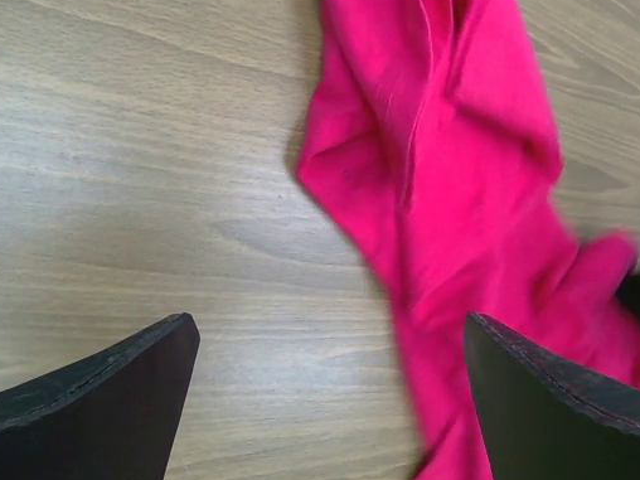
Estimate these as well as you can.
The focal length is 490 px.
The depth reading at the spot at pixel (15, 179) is eight inches.
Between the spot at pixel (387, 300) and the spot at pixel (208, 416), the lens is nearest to the spot at pixel (208, 416).
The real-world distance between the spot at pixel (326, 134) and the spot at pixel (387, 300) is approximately four inches.
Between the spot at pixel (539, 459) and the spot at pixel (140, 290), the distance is seven inches.
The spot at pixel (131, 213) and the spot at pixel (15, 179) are two inches apart.
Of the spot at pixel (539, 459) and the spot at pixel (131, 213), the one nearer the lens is the spot at pixel (539, 459).
